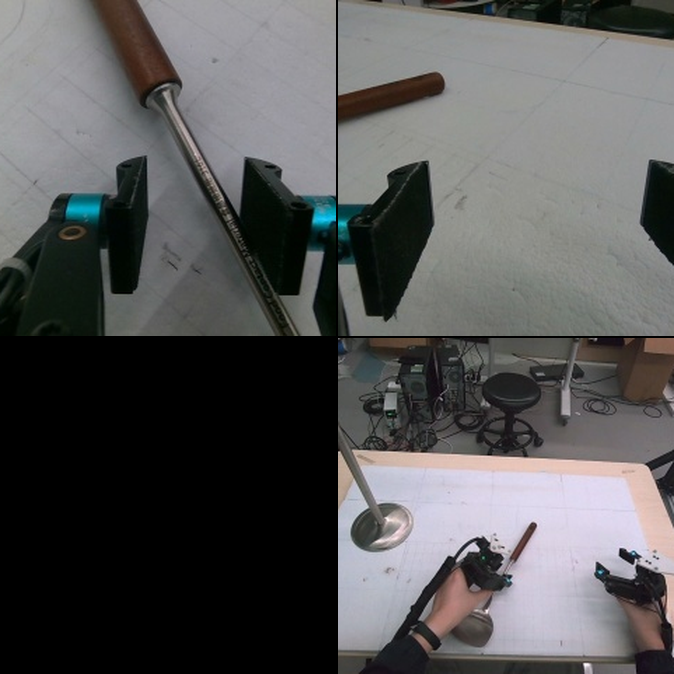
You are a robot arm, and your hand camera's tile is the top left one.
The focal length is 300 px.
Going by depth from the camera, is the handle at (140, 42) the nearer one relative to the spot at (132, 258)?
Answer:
nope
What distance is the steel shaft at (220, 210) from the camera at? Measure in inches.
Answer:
3.4
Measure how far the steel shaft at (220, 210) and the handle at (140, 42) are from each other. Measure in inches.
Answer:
2.6
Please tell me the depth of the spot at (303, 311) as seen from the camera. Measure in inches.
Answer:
4.0
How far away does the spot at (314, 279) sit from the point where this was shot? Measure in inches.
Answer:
4.0
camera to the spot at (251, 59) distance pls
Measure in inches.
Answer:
5.2
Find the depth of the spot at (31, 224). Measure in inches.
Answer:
4.2
